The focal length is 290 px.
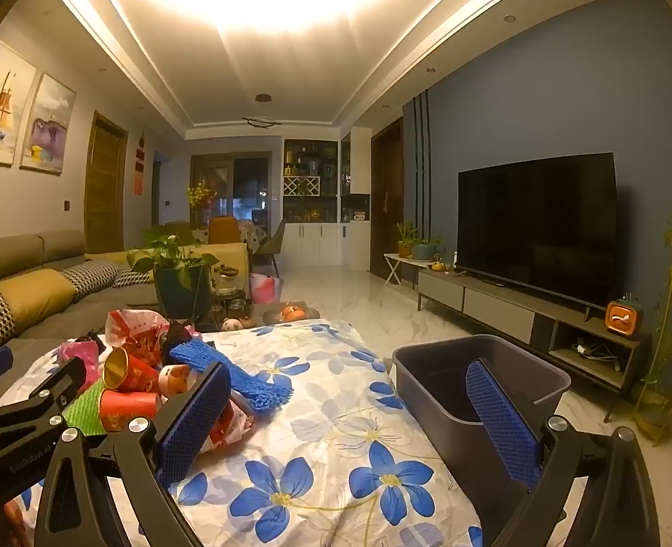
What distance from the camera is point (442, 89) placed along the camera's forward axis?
2.452 metres

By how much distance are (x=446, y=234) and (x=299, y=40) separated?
2.494 meters

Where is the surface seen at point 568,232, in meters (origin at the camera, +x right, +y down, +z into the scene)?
(1.308, -0.251, 1.230)

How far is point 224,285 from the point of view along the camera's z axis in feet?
3.901

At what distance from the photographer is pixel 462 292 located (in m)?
1.915

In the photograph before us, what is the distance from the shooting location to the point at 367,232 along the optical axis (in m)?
4.862

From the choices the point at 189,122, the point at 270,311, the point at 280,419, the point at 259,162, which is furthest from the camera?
the point at 259,162

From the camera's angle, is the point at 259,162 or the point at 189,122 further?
the point at 259,162

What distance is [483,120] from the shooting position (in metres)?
1.976

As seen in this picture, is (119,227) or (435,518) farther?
(119,227)

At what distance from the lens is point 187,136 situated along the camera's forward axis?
4263 millimetres

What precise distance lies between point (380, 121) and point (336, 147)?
122.2cm

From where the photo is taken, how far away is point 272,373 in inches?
16.49

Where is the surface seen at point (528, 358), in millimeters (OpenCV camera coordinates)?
(317, 139, 385)

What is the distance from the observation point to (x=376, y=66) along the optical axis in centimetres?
262.8

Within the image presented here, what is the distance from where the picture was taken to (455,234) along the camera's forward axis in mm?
2582

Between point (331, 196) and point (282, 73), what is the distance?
8.637ft

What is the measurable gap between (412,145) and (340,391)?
3475 millimetres

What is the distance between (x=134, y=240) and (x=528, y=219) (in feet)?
14.529

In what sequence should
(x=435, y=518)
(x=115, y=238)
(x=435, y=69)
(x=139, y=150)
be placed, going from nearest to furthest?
(x=435, y=518)
(x=435, y=69)
(x=115, y=238)
(x=139, y=150)

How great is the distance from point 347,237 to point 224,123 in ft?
10.012

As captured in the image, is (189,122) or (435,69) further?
(189,122)

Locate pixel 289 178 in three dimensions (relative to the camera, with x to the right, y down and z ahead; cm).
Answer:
(-85.9, -172.6, 501.6)
